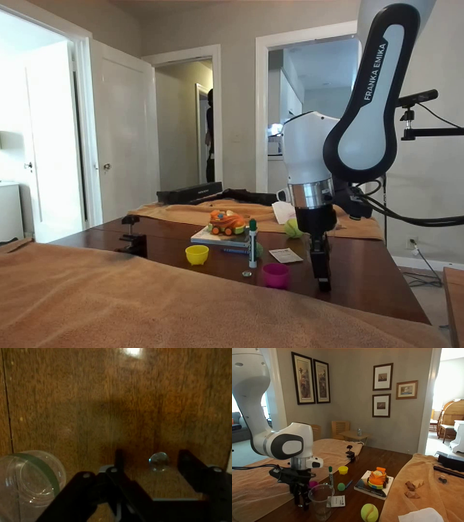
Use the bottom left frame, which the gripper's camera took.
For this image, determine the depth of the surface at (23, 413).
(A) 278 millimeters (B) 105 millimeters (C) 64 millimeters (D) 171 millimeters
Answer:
(D)
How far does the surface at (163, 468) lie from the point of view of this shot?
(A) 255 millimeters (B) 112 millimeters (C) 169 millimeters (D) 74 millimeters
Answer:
(C)
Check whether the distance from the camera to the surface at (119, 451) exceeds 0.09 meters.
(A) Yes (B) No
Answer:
(A)
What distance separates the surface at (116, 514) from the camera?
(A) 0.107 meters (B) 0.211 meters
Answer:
(A)
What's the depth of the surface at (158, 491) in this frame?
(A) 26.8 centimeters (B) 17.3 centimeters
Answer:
(B)
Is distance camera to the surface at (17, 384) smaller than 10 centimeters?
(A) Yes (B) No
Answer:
(B)
